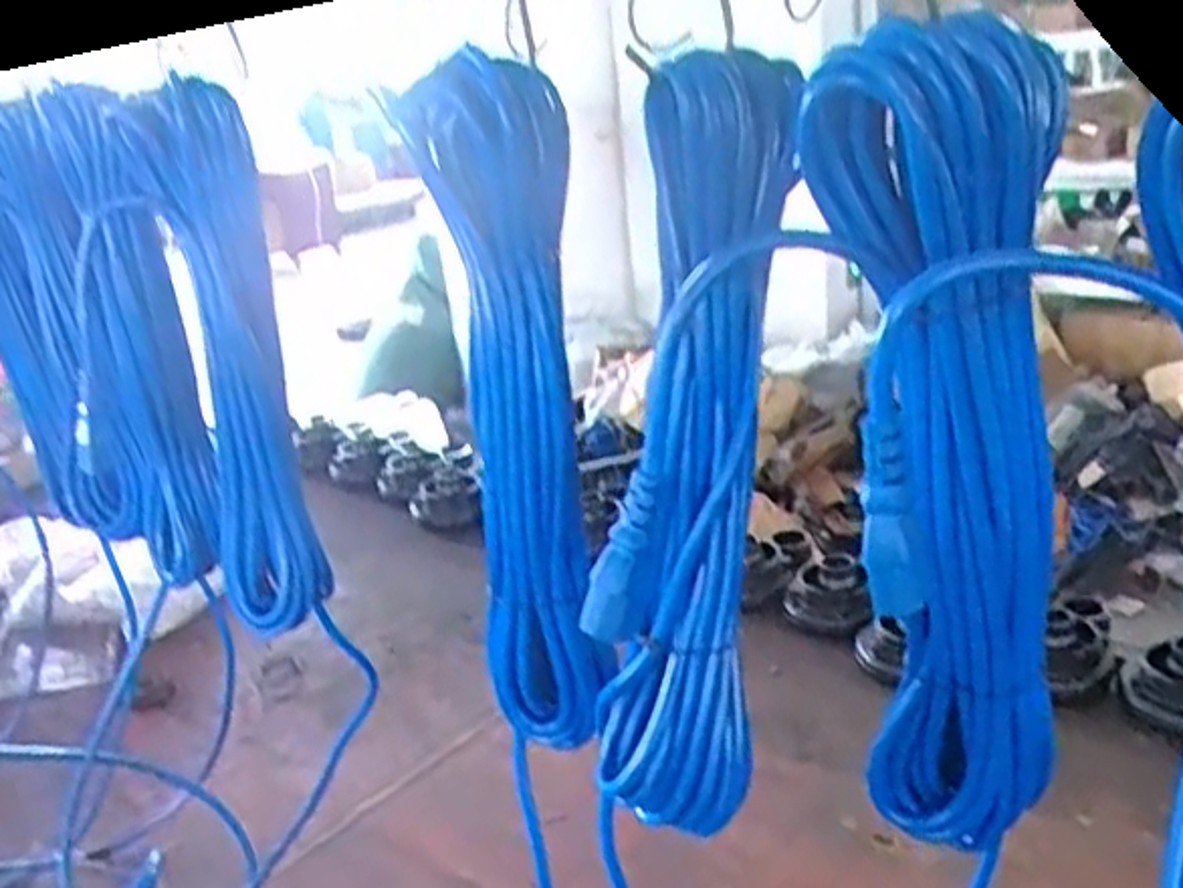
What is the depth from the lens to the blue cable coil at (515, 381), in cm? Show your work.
Edge pixels: (466, 48), (586, 741)
Physical size across the view ~ 35.2 cm
Apparent size = sqrt((586 - 466)**2 + (741 - 48)**2) = 703 px
Focal length ~ 1180 px
Distance = focal length * physical size / apparent size = 1180 * 35.2 / 703 = 59.1 cm
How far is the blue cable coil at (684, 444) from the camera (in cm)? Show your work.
Edge pixels: (719, 49), (659, 825)
Physical size across the view ~ 34.6 cm
Apparent size = sqrt((719 - 659)**2 + (825 - 49)**2) = 778 px
Distance = focal length * physical size / apparent size = 1180 * 34.6 / 778 = 52.5 cm
